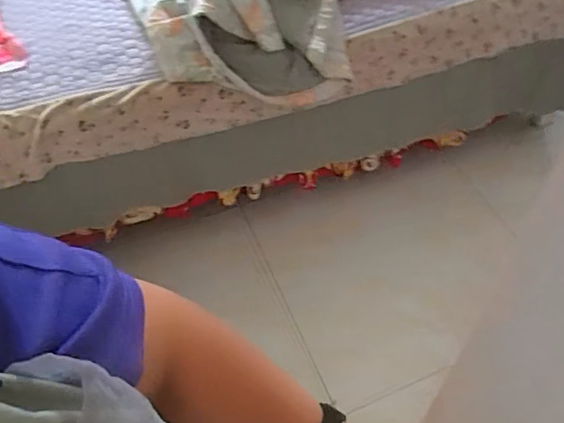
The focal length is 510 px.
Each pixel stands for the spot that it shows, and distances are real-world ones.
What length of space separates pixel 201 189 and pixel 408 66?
2.148 ft

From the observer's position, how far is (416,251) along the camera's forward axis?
1.797 metres

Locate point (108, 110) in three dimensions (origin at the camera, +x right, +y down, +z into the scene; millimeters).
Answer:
(-385, -226, 1206)

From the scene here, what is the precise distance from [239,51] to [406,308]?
94.0 centimetres

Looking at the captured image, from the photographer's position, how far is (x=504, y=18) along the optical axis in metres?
1.411

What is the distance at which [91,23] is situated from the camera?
1.400 m

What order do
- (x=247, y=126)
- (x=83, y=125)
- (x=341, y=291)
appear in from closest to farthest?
(x=83, y=125) < (x=247, y=126) < (x=341, y=291)

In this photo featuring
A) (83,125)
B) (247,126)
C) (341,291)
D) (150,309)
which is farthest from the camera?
(341,291)

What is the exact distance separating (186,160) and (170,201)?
0.139 metres

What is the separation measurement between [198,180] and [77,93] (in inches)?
13.80

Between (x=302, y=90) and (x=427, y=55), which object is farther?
(x=427, y=55)

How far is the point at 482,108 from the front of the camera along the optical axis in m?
1.705

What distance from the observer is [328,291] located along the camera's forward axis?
1672 mm

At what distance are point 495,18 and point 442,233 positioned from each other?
0.763 meters

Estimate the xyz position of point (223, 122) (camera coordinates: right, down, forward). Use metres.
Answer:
(-0.142, -0.223, 1.317)

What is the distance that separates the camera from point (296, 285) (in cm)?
166.7

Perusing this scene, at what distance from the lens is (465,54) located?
4.595 ft

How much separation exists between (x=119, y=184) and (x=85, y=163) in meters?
0.104

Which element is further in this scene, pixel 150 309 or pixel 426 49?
pixel 426 49

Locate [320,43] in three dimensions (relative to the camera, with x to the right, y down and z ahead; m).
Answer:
(0.092, -0.389, 1.199)

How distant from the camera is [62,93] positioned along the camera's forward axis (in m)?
1.211

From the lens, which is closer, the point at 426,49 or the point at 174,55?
the point at 174,55

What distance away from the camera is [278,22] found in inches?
48.17
